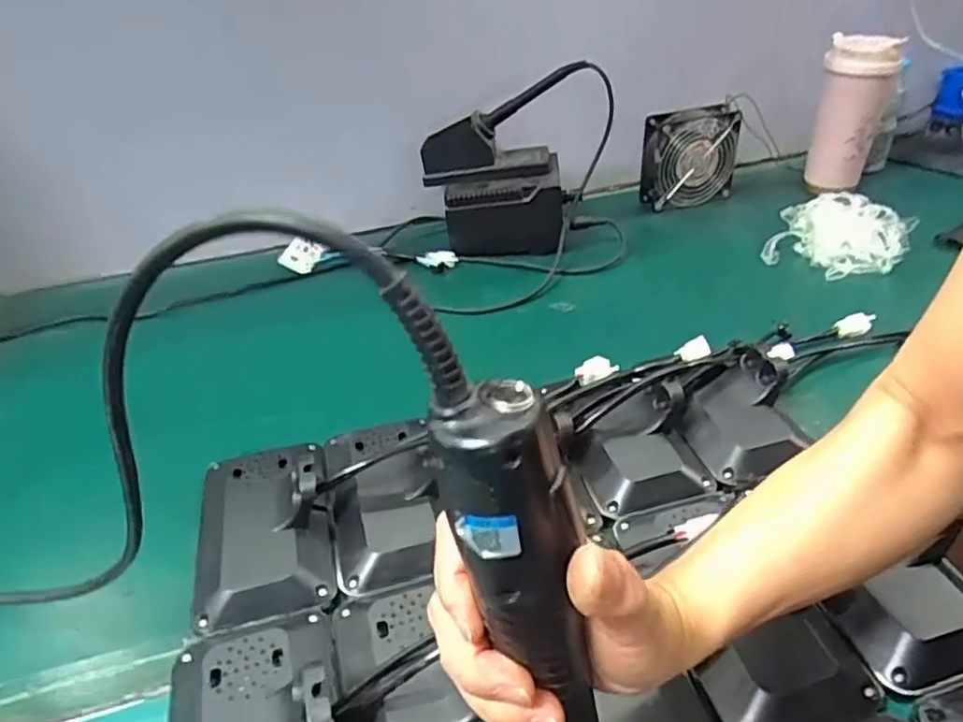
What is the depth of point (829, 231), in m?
0.750
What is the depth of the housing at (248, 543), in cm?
46.6
